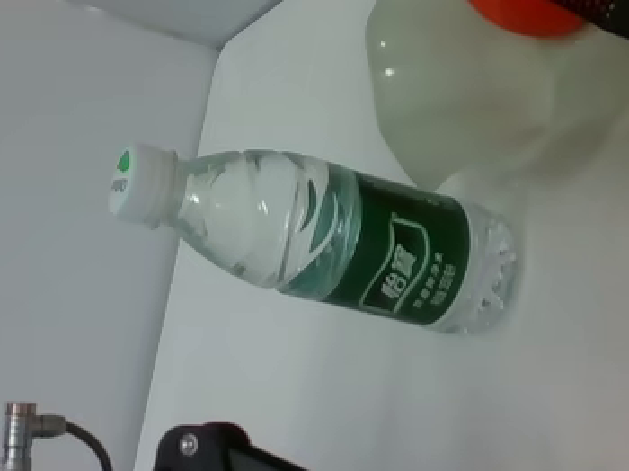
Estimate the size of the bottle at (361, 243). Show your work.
Actual size ≈ 17.7 cm
Endpoints: (116, 173), (510, 286)
Size in pixels = √((510 − 116)² + (286 − 173)²) = 410 px
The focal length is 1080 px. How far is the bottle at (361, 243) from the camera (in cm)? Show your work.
Depth = focal length × actual size ÷ size in pixels = 1080 × 17.7 ÷ 410 = 46.6 cm
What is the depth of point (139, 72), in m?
0.967
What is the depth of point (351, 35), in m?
0.716
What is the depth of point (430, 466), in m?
0.502
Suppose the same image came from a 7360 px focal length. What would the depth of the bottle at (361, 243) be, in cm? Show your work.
Depth = focal length × actual size ÷ size in pixels = 7360 × 17.7 ÷ 410 = 317.7 cm
